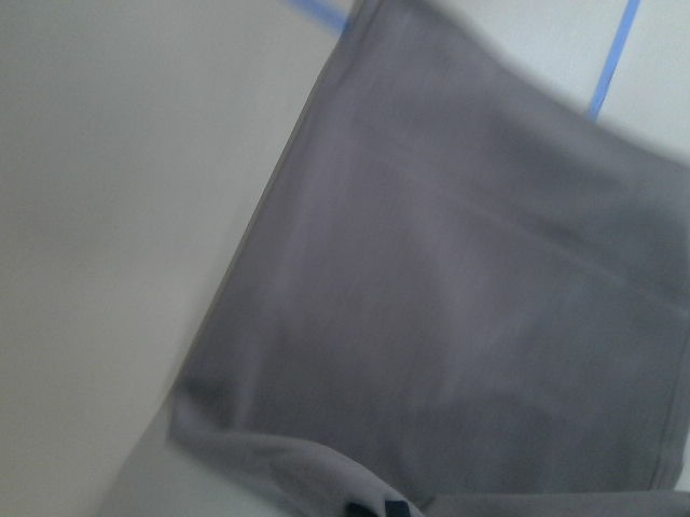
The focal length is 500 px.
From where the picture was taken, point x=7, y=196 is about 27.2 cm away.
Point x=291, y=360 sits 30.3 cm from the camera.
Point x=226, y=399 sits 29.2 cm from the camera.
